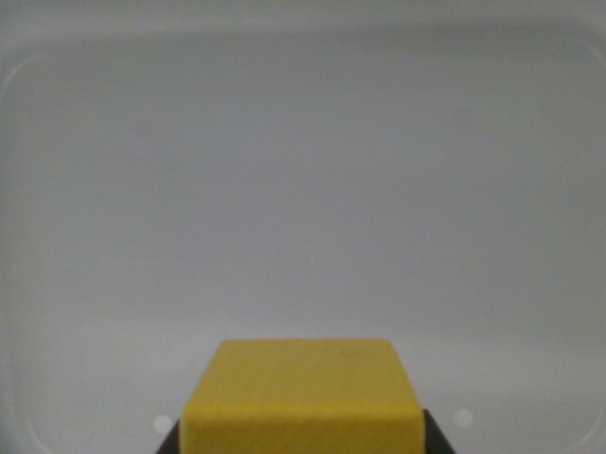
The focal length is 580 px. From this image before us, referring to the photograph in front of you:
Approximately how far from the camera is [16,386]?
0.478 m

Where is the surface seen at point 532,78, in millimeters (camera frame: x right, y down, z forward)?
(169, -116, 437)

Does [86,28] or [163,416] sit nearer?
[86,28]

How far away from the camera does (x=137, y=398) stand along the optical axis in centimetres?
47.7

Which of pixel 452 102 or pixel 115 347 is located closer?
pixel 452 102

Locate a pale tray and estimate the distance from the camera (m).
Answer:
(303, 189), 0.452 m

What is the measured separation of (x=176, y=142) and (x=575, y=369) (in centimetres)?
36.1

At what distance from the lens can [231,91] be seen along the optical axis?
17.49 inches

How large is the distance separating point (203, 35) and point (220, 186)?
0.375 feet

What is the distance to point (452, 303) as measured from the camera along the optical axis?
0.460 metres

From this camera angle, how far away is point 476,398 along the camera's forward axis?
46.8cm

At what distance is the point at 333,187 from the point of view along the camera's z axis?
1.481 ft

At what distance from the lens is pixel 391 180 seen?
1.474 feet

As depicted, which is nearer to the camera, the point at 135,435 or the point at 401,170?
the point at 401,170

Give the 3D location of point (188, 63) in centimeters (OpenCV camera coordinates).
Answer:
(-9.0, -12.9, 44.3)

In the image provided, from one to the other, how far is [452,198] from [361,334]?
5.11 inches

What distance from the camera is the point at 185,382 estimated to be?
0.474m

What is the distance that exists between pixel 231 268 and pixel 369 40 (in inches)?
8.08

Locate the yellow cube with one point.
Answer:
(303, 395)
